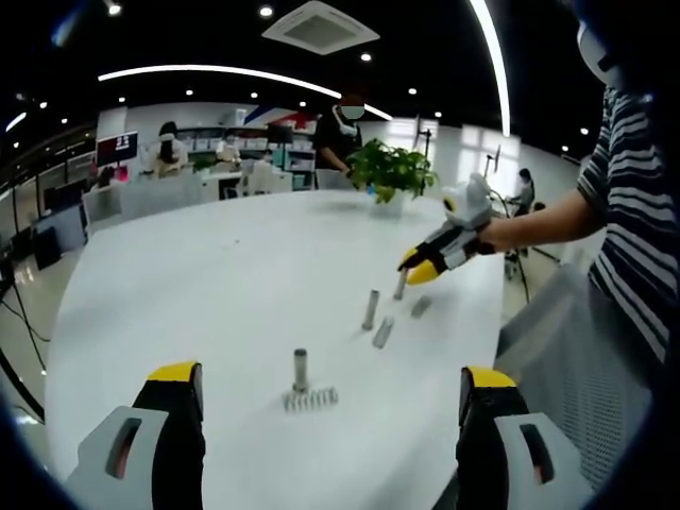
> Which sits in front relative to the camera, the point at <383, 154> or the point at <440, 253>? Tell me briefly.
The point at <440, 253> is nearer the lens.
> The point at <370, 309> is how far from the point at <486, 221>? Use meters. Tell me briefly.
It's about 0.224 meters.
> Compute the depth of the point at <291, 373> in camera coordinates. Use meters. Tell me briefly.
The depth is 0.220 meters.
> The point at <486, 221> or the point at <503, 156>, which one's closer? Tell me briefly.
The point at <486, 221> is in front.
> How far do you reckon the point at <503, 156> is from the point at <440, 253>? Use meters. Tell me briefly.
Estimated: 4.817 meters.
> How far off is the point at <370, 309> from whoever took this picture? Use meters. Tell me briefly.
0.284 meters or so.
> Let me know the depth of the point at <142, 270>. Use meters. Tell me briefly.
I'd estimate 0.354 meters.
